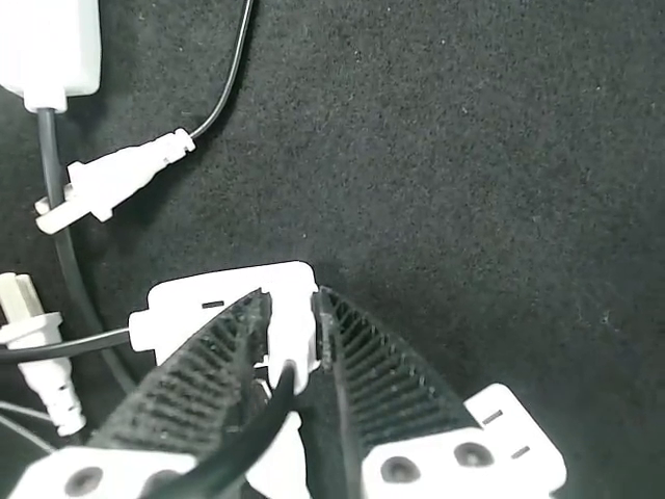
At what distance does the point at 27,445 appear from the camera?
0.522ft

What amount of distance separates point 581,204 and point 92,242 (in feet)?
0.548

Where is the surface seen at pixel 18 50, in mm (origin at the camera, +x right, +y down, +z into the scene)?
(-96, -60, 146)

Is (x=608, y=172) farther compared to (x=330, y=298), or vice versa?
(x=608, y=172)

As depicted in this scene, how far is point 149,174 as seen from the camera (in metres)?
0.153

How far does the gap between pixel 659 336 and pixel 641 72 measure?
0.091 m

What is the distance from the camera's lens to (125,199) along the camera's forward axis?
0.496ft

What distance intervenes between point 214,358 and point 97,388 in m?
0.081

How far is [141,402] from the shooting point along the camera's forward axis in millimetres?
90

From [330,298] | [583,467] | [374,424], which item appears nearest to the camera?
[374,424]

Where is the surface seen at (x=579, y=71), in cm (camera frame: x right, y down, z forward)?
(8.7, -5.9, 16.3)

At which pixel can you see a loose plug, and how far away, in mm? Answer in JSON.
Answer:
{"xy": [115, 182], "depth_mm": 146}

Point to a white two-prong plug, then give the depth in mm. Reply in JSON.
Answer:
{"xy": [292, 337], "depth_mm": 119}

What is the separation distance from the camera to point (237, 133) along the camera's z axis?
0.163 meters

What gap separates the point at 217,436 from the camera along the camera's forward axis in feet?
0.275

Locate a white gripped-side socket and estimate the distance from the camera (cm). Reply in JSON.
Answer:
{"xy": [223, 296], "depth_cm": 13.9}

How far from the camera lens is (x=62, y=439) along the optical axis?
15.9 cm

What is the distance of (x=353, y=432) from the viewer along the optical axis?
85 millimetres

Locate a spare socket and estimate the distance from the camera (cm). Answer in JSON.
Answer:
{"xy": [520, 438], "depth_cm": 13.7}

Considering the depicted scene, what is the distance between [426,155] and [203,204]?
7.9 cm
